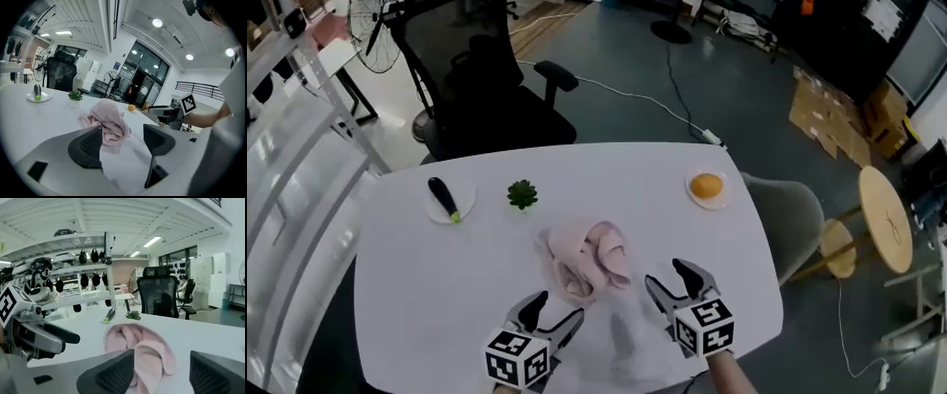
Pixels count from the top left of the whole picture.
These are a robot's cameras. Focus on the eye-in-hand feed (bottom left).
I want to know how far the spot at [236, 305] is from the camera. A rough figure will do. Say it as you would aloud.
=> One hundred sixty-two centimetres.
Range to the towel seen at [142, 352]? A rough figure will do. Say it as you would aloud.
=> Twenty-one centimetres.
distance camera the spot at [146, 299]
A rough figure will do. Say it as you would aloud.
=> One hundred twenty-three centimetres.
